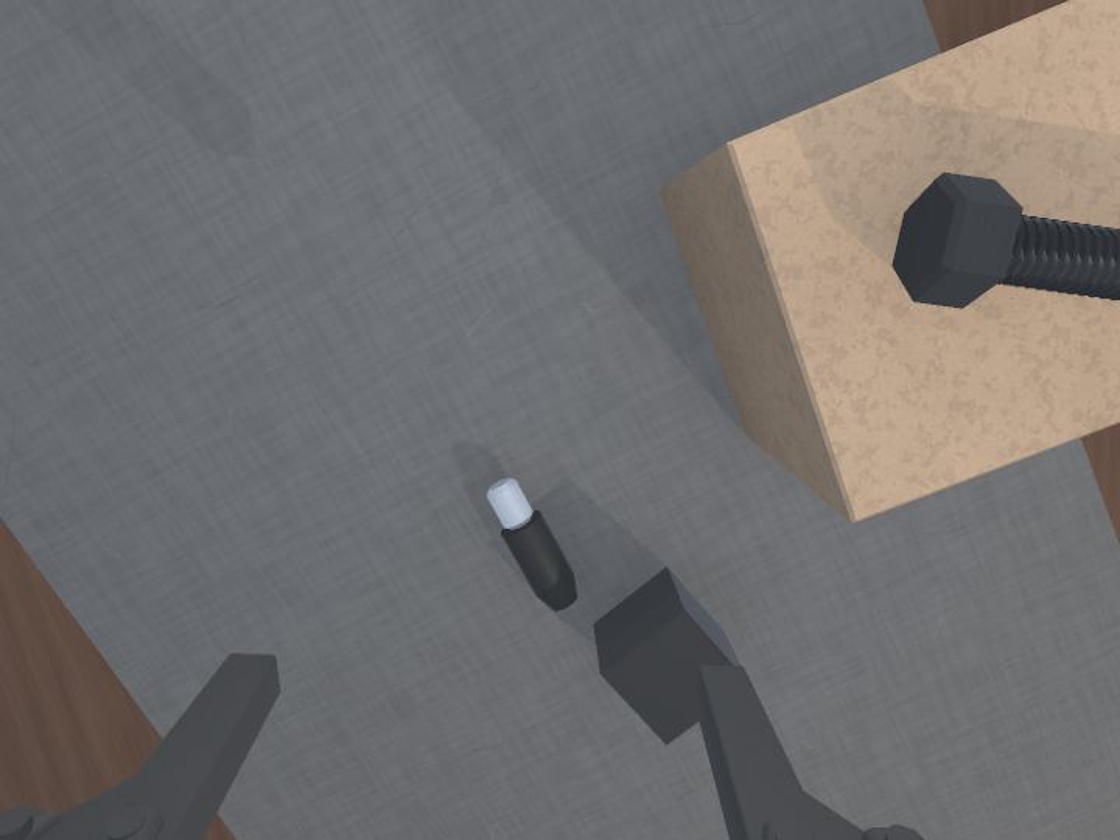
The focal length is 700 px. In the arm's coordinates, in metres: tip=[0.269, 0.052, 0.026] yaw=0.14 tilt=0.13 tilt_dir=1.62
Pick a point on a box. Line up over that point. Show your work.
Box: pixel (837, 294)
Spot straight below the gripper: (509, 527)
Offset right in the image ~ 0.063 m
Offset up in the image ~ 0.073 m
Image right, in the arm's axes = (cos(yaw), sin(yaw)) = (cos(0.14), sin(0.14)) = (0.990, 0.140)
Image up, in the arm's axes = (-sin(yaw), cos(yaw)) = (-0.140, 0.990)
Move = offset right * image right + offset up * image up = 0.063 * (0.990, 0.140) + 0.073 * (-0.140, 0.990) = (0.052, 0.081) m
Target = tip + move = (0.269, 0.052) + (0.052, 0.081) = (0.321, 0.133) m
Length of the move = sqrt(0.052**2 + 0.081**2) = 0.096 m
Already lined up (within 0.02 m)? 0.096 >= 0.02, so no
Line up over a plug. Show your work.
Plug: pixel (534, 546)
Spot straight below the gripper: (509, 527)
Offset right in the image ~ 0.008 m
Offset up in the image ~ -0.004 m
Image right, in the arm's axes = (cos(yaw), sin(yaw)) = (cos(0.14), sin(0.14)) = (0.990, 0.140)
Image up, in the arm's axes = (-sin(yaw), cos(yaw)) = (-0.140, 0.990)
Move = offset right * image right + offset up * image up = 0.008 * (0.990, 0.140) + (-0.004) * (-0.140, 0.990) = (0.008, -0.003) m
Target = tip + move = (0.269, 0.052) + (0.008, -0.003) = (0.277, 0.049) m
Length of the move = sqrt(0.008**2 + (-0.003)**2) = 0.009 m
Already lined up (within 0.02 m)? 0.009 < 0.02, so yes
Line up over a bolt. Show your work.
Bolt: pixel (985, 238)
Spot straight below the gripper: (509, 527)
Offset right in the image ~ 0.077 m
Offset up in the image ~ 0.083 m
Image right, in the arm's axes = (cos(yaw), sin(yaw)) = (cos(0.14), sin(0.14)) = (0.990, 0.140)
Image up, in the arm's axes = (-sin(yaw), cos(yaw)) = (-0.140, 0.990)
Move = offset right * image right + offset up * image up = 0.077 * (0.990, 0.140) + 0.083 * (-0.140, 0.990) = (0.065, 0.093) m
Target = tip + move = (0.269, 0.052) + (0.065, 0.093) = (0.334, 0.145) m
Length of the move = sqrt(0.065**2 + 0.093**2) = 0.113 m
Already lined up (within 0.02 m)? 0.113 >= 0.02, so no
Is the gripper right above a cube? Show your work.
Cube: pixel (660, 652)
Spot straight below the gripper: (509, 527)
Offset right in the image ~ 0.043 m
Offset up in the image ~ -0.028 m
Image right, in the arm's axes = (cos(yaw), sin(yaw)) = (cos(0.14), sin(0.14)) = (0.990, 0.140)
Image up, in the arm's axes = (-sin(yaw), cos(yaw)) = (-0.140, 0.990)
Move = offset right * image right + offset up * image up = 0.043 * (0.990, 0.140) + (-0.028) * (-0.140, 0.990) = (0.046, -0.022) m
Target = tip + move = (0.269, 0.052) + (0.046, -0.022) = (0.315, 0.030) m
Length of the move = sqrt(0.046**2 + (-0.022)**2) = 0.051 m
Lined up (within 0.02 m)? 0.051 >= 0.02, so no
